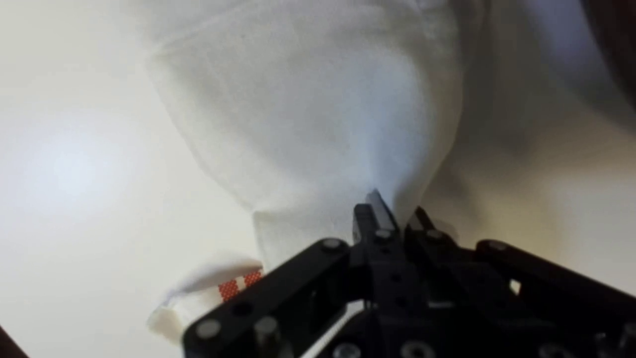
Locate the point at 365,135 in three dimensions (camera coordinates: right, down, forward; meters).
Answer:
(0.024, -0.021, 0.177)

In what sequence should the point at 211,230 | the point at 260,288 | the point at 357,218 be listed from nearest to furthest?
1. the point at 260,288
2. the point at 357,218
3. the point at 211,230

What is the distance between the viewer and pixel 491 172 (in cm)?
18.3

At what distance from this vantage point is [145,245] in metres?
0.22

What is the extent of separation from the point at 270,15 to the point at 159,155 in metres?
0.09

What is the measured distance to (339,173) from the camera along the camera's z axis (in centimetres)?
19.1

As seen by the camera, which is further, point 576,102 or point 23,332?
point 23,332

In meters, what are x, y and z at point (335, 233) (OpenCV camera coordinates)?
(0.010, 0.030, 0.204)

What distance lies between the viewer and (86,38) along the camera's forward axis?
175 millimetres

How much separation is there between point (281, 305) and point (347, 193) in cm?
10.5

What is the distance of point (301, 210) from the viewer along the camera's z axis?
0.664 ft

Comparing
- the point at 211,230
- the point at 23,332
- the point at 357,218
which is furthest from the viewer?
the point at 23,332

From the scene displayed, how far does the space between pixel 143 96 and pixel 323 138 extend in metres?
0.09

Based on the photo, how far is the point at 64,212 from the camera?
220 mm

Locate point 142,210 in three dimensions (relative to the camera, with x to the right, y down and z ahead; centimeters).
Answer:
(-10.2, 1.8, 21.3)

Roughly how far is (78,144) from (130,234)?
60 mm

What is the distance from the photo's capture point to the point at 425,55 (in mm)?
158

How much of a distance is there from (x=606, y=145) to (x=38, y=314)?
0.36m

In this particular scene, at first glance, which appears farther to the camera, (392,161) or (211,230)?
(211,230)

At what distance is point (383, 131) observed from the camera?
167mm

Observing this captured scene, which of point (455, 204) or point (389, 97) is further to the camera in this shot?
point (455, 204)

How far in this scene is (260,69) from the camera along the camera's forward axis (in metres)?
0.18

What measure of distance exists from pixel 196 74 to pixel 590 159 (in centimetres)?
19.4
